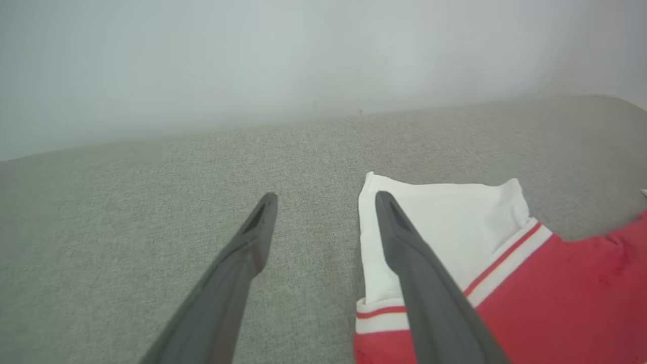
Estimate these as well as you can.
Question: Depth reading at the point at 333,312? Roughly is fine. Spell it out.
Answer: Fifteen centimetres.

Question: Please tell me the depth of the pale wall at 303,60 as seen from the camera. Roughly is fine. Spell it out. It may not be in the frame, in which case answer 'can't see it'.
Answer: Thirty-seven centimetres.

Question: The point at 397,240 is how far from the camera? Roughly is fine. Spell it out.
Answer: Eight centimetres.

